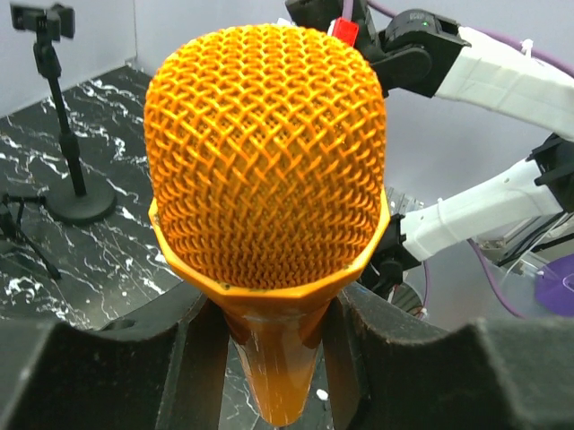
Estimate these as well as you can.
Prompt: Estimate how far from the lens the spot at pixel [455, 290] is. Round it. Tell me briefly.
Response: Close to 69 centimeters.

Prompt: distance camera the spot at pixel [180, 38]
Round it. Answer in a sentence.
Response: It's roughly 84 centimeters from the lens.

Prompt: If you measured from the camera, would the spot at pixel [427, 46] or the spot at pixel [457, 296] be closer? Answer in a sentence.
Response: The spot at pixel [427, 46] sits closer.

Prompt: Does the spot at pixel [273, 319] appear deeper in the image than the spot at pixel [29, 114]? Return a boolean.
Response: False

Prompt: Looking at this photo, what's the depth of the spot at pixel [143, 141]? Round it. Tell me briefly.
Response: About 74 centimeters from the camera.

